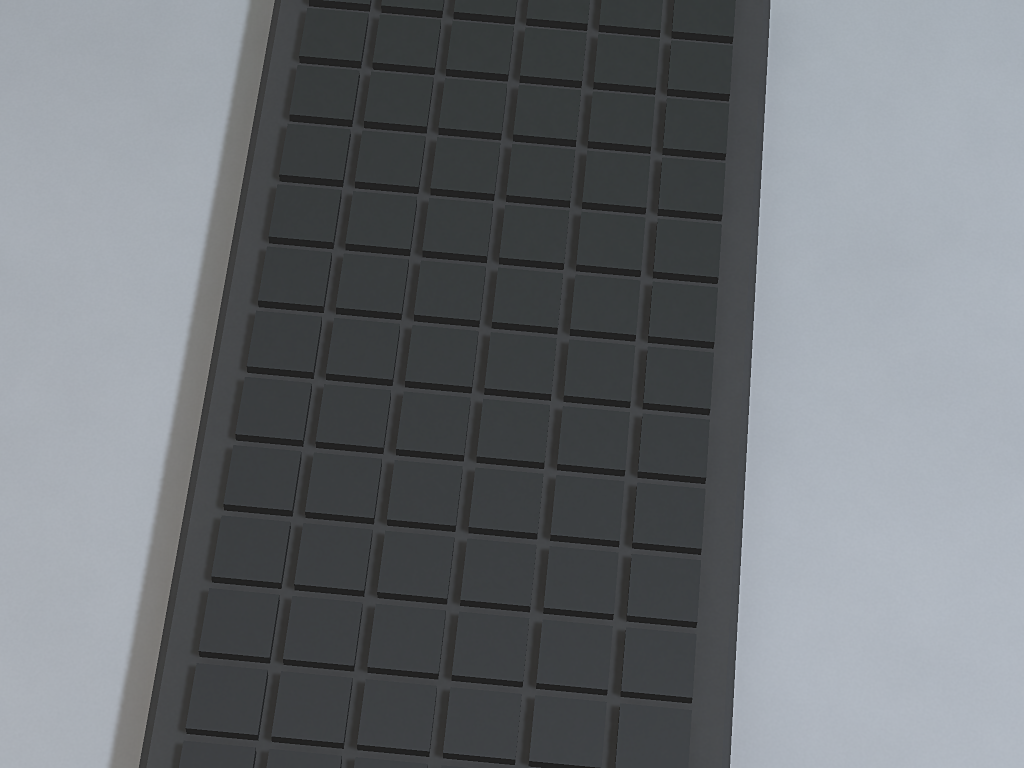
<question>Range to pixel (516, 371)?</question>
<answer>658 mm</answer>
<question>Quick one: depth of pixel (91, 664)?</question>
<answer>633 mm</answer>
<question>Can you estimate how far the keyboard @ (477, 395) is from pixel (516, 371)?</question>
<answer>11 mm</answer>
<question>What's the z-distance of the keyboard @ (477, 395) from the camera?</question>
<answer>658 mm</answer>
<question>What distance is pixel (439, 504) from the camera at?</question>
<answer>638 mm</answer>
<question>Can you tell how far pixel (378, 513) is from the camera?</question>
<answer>640 mm</answer>
